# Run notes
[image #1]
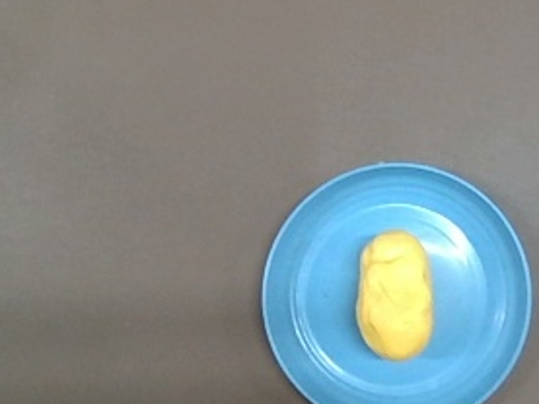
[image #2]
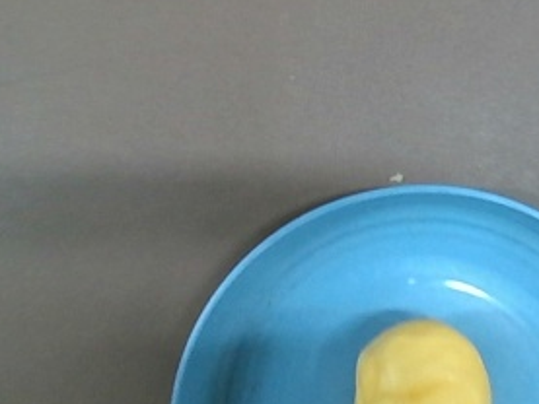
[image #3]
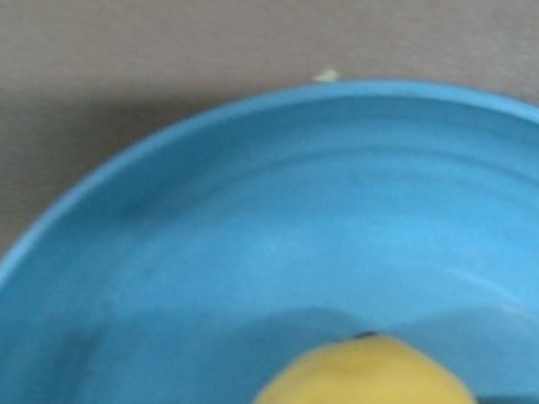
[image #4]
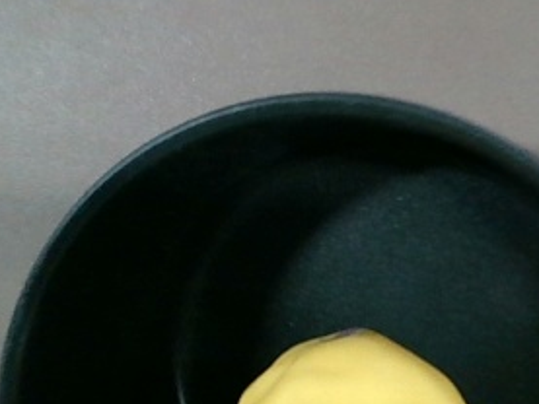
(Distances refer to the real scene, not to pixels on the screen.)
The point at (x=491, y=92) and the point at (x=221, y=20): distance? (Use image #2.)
about 11.4 centimetres
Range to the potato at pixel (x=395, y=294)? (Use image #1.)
about 50.7 centimetres
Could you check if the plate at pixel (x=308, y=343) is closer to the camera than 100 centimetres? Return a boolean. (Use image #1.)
true
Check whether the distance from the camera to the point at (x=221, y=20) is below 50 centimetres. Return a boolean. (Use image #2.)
true
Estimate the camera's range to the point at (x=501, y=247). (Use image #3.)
about 16.1 centimetres
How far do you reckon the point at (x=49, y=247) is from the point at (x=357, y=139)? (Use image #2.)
about 13.5 centimetres
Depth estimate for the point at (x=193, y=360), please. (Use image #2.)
about 30.2 centimetres
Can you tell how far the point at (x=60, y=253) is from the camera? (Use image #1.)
about 61.8 centimetres
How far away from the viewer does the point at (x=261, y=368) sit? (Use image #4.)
about 26.6 centimetres
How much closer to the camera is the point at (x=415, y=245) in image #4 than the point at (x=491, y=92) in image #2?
5.1 centimetres
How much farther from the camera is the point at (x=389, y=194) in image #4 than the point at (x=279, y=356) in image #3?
7.4 centimetres
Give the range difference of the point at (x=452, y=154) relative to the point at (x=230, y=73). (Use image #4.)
about -4.1 centimetres
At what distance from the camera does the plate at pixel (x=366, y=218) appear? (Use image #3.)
about 16.5 centimetres
